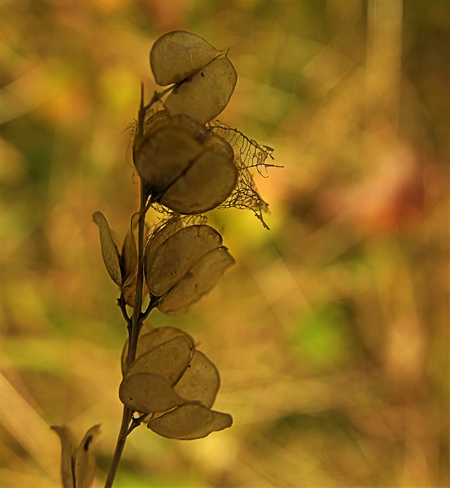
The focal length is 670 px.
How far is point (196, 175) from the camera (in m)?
0.065
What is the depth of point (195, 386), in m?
0.080
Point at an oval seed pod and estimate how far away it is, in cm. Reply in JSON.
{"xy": [186, 165], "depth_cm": 6.5}
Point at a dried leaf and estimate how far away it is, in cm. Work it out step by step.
Position in the image: (245, 167)
Endpoints: (236, 129), (266, 228)
Size in pixels = sqrt((266 - 236)**2 + (228 - 129)**2) = 103 px
Physical size ~ 1.2 cm
Depth = focal length * physical size / size in pixels = 670 * 1.2 / 103 = 7.8 cm
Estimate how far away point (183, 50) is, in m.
0.071
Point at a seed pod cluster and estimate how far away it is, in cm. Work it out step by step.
Position in the image: (180, 242)
Endpoints: (87, 484), (204, 40)
Size in pixels = sqrt((204 - 87)**2 + (484 - 40)**2) = 459 px
Physical size ~ 4.9 cm
Depth = focal length * physical size / size in pixels = 670 * 4.9 / 459 = 7.2 cm
